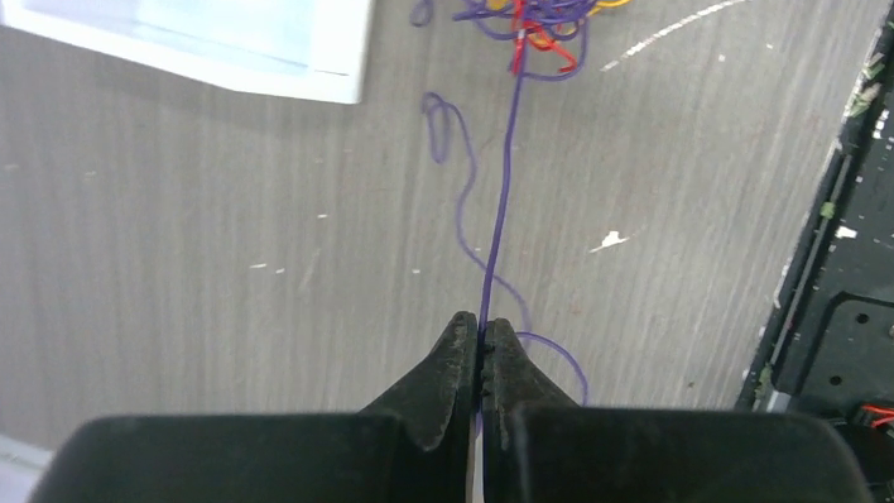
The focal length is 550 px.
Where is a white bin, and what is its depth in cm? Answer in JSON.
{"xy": [243, 19], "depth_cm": 33.2}
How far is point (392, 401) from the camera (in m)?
0.09
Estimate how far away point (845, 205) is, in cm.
29.2
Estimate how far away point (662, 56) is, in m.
0.29
